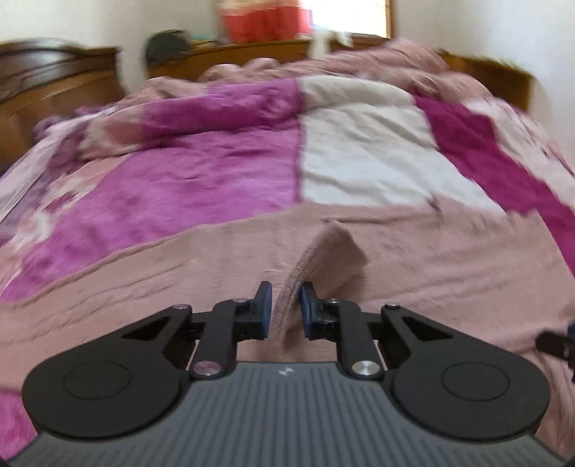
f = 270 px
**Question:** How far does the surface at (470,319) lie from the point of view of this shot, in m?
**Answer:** 0.165

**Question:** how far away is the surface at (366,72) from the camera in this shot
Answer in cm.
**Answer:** 68.9

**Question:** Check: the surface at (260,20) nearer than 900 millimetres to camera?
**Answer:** Nope.

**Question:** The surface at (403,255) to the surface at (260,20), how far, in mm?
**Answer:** 2550

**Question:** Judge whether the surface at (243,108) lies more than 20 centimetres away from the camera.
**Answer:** Yep.

